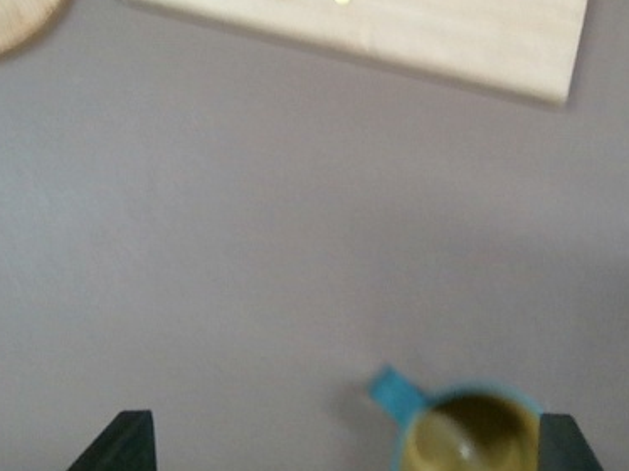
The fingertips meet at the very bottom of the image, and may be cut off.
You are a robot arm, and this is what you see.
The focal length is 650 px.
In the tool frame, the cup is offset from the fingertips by 5.6 centimetres right, 10.3 centimetres down and 20.6 centimetres forward.
